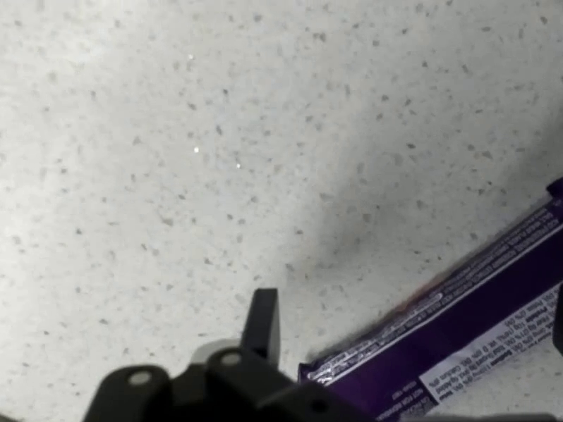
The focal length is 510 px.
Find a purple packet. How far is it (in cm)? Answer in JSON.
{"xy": [477, 315], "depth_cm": 18.1}
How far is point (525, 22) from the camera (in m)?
0.165
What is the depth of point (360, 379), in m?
0.189
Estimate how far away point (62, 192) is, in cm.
17.5
